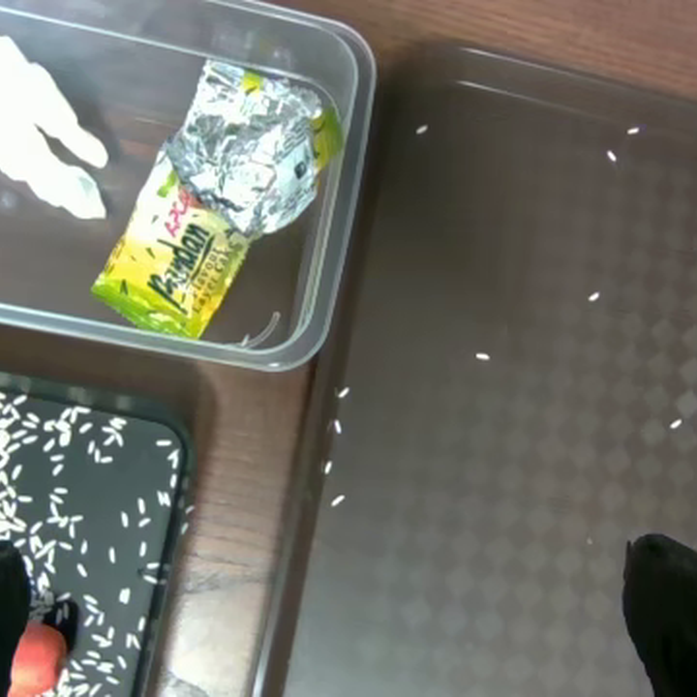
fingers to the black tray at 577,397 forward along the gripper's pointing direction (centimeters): 20.3
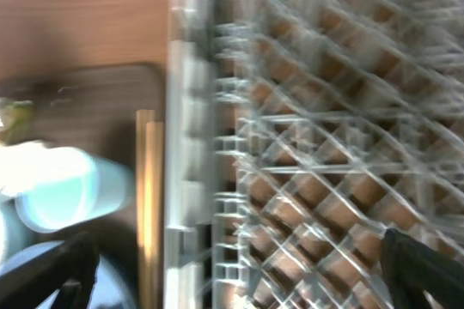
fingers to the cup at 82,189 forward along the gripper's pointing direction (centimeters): 15.9
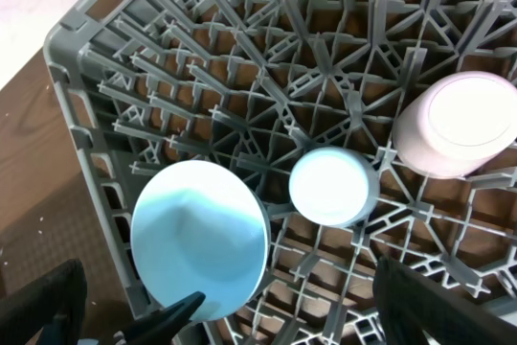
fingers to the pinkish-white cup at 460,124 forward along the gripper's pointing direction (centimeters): 11.9
